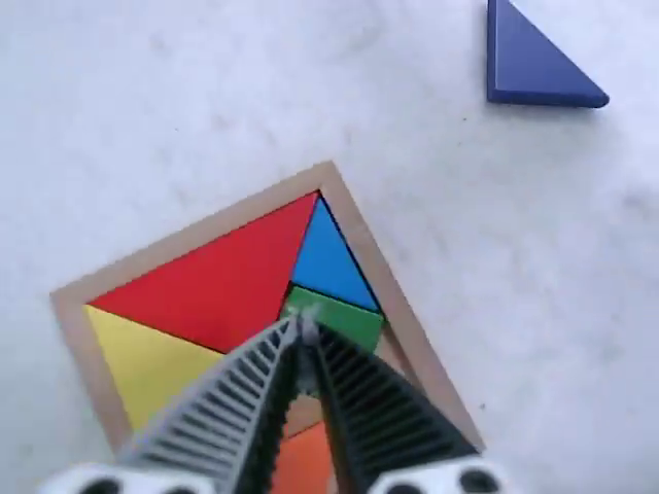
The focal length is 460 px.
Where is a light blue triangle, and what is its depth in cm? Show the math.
Location: (325, 270)
Opposite edges: (294, 282), (350, 253)
Span in the image = √((350 - 294)² + (282 - 253)²) = 63 px
Actual span ≈ 2.4 cm
Depth = focal length · actual span / span in the image = 460 · 2.4 / 63 = 17.5 cm
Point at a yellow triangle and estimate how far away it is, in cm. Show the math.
Location: (151, 364)
Opposite edges: (125, 408), (154, 329)
Span in the image = √((154 - 125)² + (408 - 329)²) = 84 px
Actual span ≈ 2.9 cm
Depth = focal length · actual span / span in the image = 460 · 2.9 / 84 = 15.9 cm
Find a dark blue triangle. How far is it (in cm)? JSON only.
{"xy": [529, 72], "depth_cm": 18.3}
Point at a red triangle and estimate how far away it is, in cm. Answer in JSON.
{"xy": [218, 293], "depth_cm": 17.0}
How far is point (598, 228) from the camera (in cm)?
18.0
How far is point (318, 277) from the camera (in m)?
0.170
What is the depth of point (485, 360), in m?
0.173
